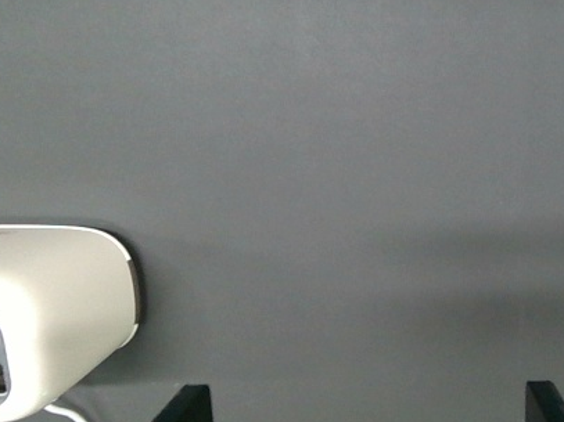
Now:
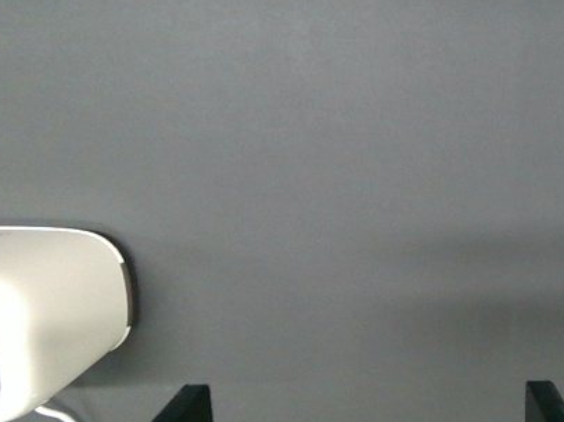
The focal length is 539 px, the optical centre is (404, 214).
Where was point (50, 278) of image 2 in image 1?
[58, 276]
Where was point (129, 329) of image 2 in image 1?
[137, 327]
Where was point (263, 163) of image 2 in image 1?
[270, 159]
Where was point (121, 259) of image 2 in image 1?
[128, 256]
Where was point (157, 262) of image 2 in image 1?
[163, 259]
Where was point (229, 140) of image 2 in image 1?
[235, 136]
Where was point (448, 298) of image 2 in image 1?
[455, 292]
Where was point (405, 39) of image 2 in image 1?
[411, 33]
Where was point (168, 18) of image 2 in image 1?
[172, 14]
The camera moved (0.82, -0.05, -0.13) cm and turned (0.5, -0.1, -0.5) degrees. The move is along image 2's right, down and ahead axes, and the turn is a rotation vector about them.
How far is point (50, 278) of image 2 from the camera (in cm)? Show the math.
In image 1: (58, 276)
Lens distortion: small
With the camera's turn undone = (58, 276) rotated by (-0.5, 0.1, 0.5) degrees = (58, 278)
Disparity in x = 58 - 50 = 8 px, too small to triangulate
Depth ~ 45.2 cm
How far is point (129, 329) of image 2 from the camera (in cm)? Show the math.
In image 1: (137, 327)
Lens distortion: small
With the camera's turn undone = (137, 327) rotated by (-0.5, 0.1, 0.5) degrees = (137, 329)
Disparity in x = 137 - 129 = 8 px, too small to triangulate
Depth ~ 57.9 cm
